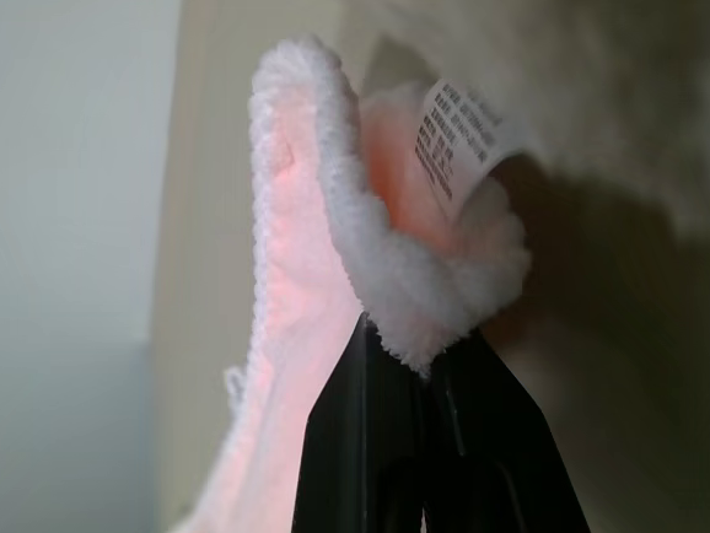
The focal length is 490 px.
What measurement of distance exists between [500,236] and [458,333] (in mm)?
19

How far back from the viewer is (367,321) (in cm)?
6.7

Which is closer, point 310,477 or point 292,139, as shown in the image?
point 310,477

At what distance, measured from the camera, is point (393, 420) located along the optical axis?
0.201ft

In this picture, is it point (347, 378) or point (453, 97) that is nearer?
point (347, 378)

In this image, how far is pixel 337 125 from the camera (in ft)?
0.260

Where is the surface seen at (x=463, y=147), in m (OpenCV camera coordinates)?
(0.019, -0.020, 0.084)

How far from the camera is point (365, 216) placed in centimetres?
6.9

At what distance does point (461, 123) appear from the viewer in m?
0.087

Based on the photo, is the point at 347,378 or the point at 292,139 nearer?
the point at 347,378

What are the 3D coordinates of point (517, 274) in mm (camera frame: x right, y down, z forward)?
(25, 1, 73)

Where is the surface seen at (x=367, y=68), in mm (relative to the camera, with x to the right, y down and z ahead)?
(4, -57, 141)

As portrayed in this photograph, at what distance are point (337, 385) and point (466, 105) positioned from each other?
0.183 ft

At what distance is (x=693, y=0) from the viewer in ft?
0.259

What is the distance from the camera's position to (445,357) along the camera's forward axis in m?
0.064

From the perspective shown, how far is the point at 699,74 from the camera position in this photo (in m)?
0.078

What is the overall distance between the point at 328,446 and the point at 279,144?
94 mm

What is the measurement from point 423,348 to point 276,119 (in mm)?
87

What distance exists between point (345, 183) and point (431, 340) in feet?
0.086

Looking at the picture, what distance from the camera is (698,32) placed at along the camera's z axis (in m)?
0.079

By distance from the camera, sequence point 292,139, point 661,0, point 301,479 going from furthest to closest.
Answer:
1. point 292,139
2. point 661,0
3. point 301,479

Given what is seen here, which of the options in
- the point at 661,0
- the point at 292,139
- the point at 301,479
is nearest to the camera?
the point at 301,479
